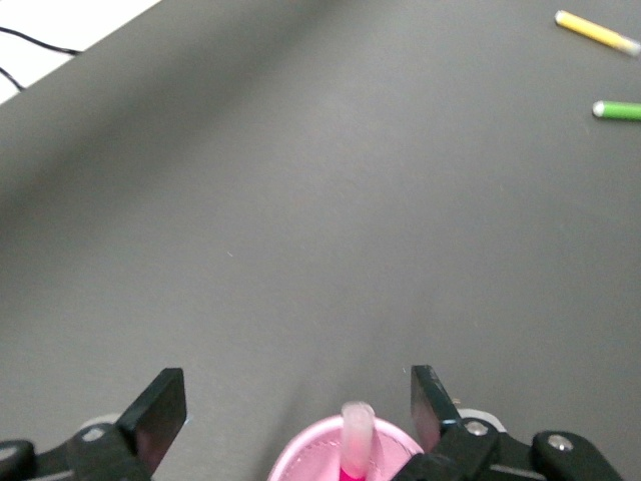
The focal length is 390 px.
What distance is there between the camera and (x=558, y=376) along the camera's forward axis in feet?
1.045

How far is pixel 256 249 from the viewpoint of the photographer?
1.150ft

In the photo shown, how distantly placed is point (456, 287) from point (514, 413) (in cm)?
11.0

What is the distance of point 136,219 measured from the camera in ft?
1.158

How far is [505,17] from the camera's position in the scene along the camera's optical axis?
0.616 m

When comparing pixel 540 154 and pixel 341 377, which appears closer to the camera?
pixel 341 377

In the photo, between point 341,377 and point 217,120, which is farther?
point 217,120

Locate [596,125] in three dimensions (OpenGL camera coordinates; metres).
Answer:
(0.352, 0.154, -0.496)

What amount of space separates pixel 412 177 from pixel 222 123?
0.216 meters

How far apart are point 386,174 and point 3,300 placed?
0.357m

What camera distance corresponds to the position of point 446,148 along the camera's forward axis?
1.457ft

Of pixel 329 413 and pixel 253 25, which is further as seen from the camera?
pixel 253 25

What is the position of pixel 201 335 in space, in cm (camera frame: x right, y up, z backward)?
(-9.6, -7.1, -30.5)

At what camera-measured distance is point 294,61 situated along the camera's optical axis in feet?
1.639

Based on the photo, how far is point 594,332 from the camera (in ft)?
1.125

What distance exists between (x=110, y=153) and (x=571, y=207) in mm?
487

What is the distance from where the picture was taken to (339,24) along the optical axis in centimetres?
55.5
